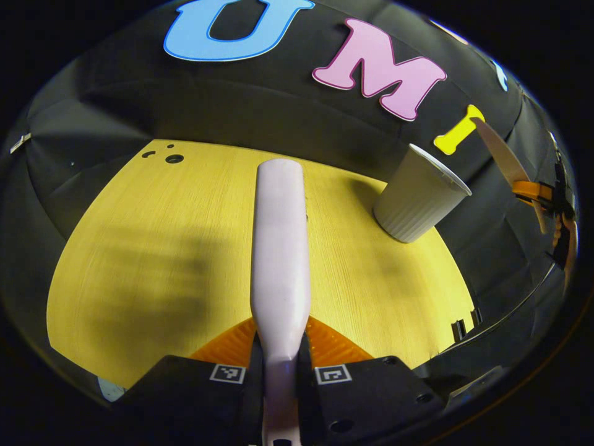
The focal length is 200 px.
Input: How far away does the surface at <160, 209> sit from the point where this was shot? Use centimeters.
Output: 33.0 cm
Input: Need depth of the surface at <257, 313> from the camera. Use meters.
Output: 0.098 m
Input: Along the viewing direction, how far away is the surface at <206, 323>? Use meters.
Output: 0.225 m
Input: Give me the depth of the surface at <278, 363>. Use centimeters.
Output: 8.3 cm
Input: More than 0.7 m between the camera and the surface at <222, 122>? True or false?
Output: False
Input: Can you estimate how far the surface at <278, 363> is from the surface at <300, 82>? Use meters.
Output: 0.595 m
